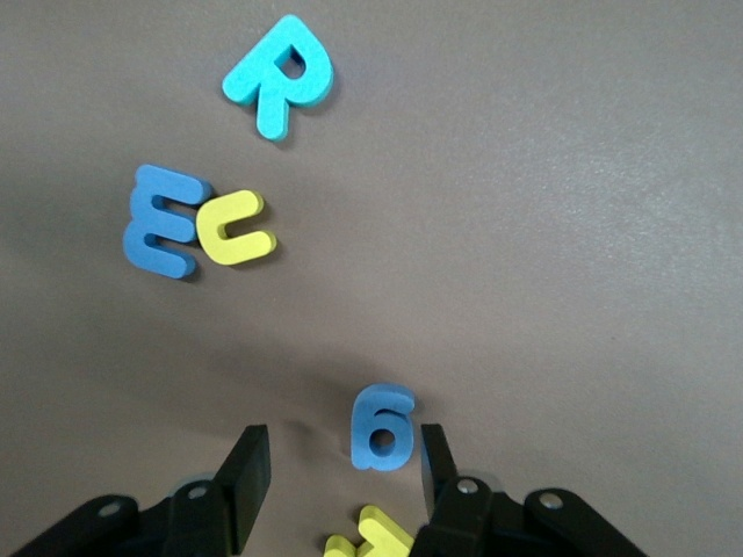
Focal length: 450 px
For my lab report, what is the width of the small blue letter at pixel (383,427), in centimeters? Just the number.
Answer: 2.3
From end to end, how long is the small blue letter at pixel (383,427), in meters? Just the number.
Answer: 0.034
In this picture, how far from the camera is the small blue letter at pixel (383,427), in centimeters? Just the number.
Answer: 16.7
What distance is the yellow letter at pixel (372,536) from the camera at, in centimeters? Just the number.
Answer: 17.7
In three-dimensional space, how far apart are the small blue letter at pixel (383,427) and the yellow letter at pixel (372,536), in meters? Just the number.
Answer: 0.048
